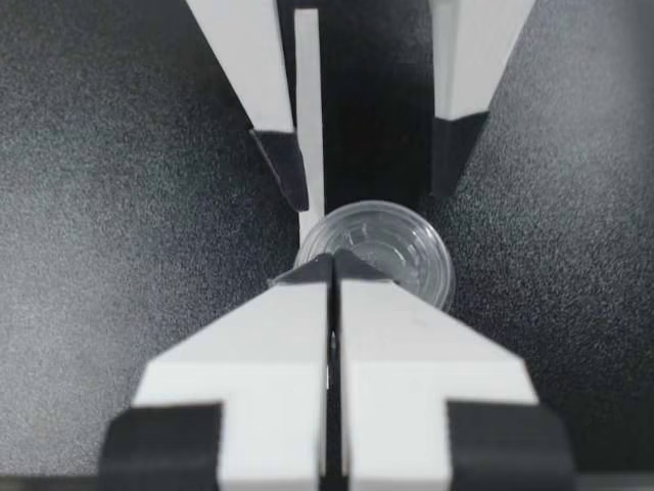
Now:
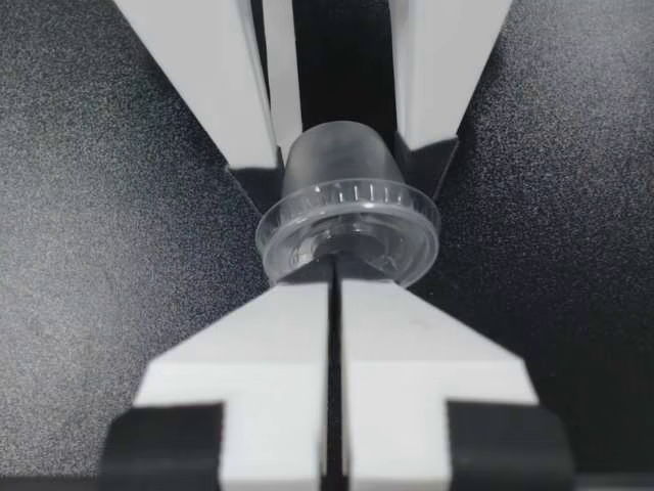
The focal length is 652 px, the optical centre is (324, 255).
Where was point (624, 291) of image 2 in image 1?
[592, 355]
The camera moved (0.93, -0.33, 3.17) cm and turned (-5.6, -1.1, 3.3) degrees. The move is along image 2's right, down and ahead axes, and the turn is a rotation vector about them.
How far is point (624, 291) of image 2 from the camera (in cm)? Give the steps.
Same point in image 1: (592, 355)
Lens distortion: small
With the camera's turn undone = (592, 355) rotated by (5.6, 1.1, -3.3) degrees = (608, 275)
Disparity in x = 608 - 624 = -16 px
Pixels from centre = 608 - 324 = 284 px
Depth = (focal length * move right - pixels from centre * move ahead) / disparity = (652 * 0.93 - 284 * 3.17) / (-16) = (606.36 - 900.28) / (-16) = -293.92 / (-16) = 18.4 cm
